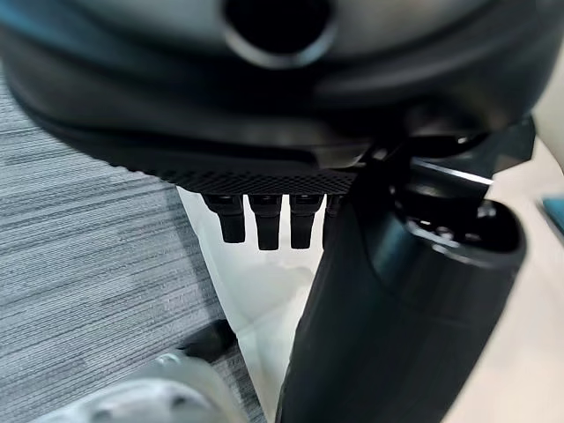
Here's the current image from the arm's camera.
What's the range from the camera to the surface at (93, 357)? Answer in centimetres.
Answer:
56.3 cm.
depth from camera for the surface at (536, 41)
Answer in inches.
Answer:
1.8 in.
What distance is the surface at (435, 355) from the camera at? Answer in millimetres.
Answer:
63 mm.
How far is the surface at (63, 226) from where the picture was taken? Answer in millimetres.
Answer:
627 mm.
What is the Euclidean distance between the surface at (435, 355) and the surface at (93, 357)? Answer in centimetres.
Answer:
72.3 cm.
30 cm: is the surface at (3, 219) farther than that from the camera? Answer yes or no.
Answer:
Yes.
